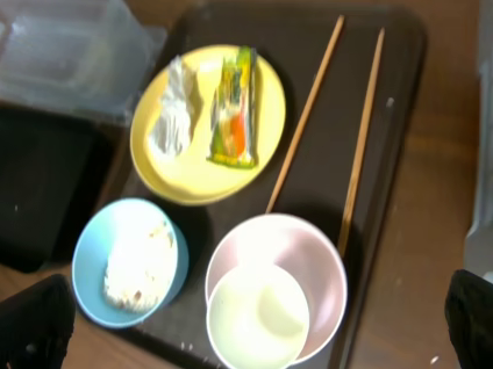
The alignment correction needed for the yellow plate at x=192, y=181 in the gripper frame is 6.7 cm to the left and 11.4 cm down.
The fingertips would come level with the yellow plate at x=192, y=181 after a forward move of 29.7 cm.
